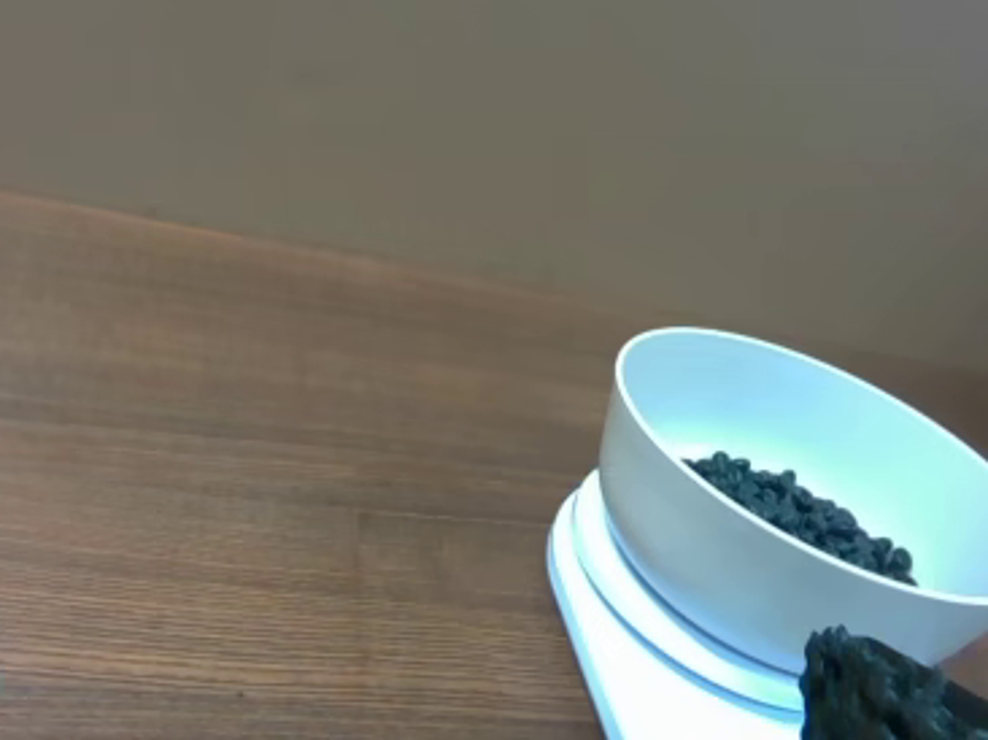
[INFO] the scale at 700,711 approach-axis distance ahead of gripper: 0.152 m.
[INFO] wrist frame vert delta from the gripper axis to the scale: Down by 0.173 m.
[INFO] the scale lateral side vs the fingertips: Right.
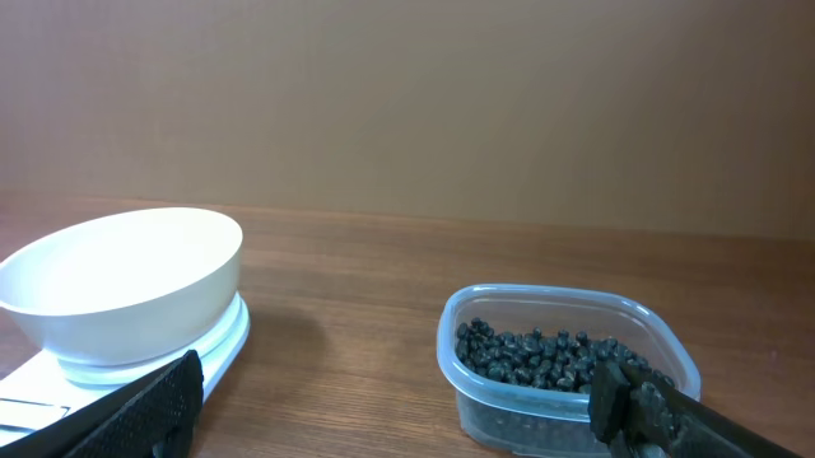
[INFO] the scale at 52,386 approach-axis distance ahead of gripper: 0.150 m.
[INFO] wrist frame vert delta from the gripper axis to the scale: Down by 0.158 m.
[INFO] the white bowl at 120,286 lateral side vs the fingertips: Left.
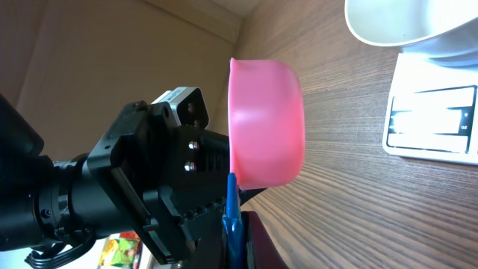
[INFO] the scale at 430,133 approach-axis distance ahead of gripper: 0.124 m.
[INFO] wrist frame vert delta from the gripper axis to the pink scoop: Up by 0.037 m.
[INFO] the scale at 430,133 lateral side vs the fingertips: Right.
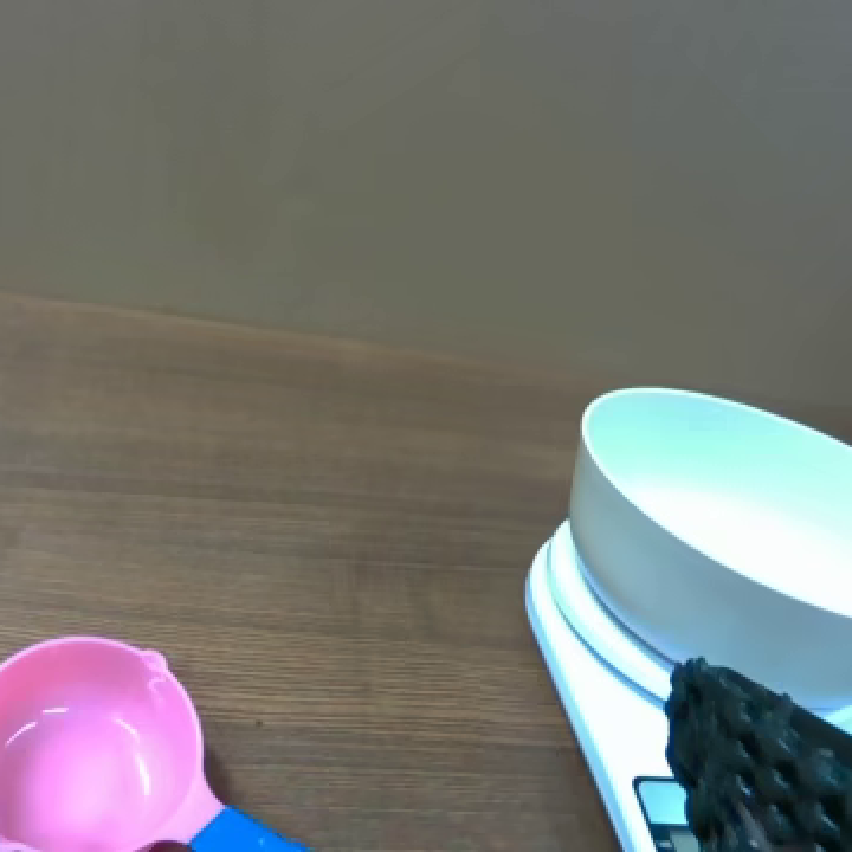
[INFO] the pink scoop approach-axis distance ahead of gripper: 0.115 m.
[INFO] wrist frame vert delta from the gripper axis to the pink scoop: Down by 0.140 m.
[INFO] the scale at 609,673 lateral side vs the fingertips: Right.
